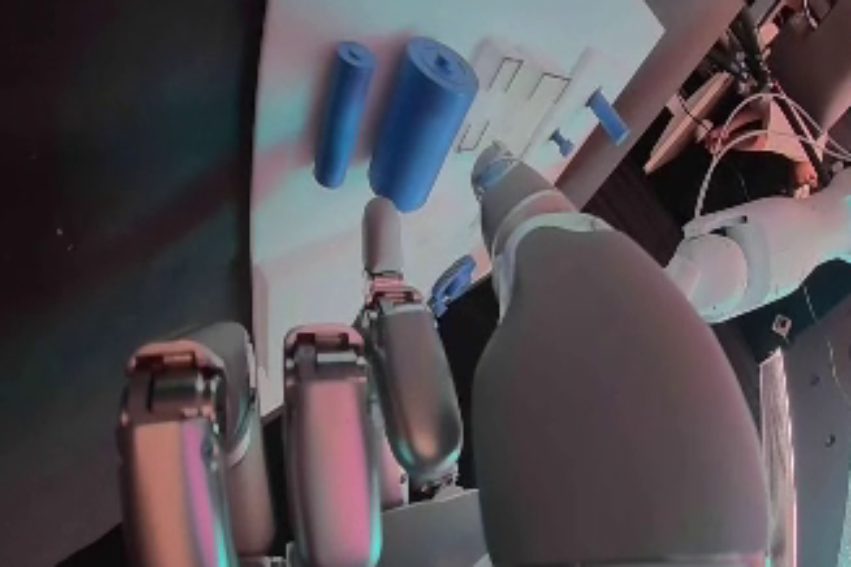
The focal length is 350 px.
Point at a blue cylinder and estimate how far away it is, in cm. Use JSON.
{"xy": [433, 92], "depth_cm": 11.9}
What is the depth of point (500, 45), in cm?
15.8
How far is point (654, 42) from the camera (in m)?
0.307
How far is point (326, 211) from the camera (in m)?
0.171
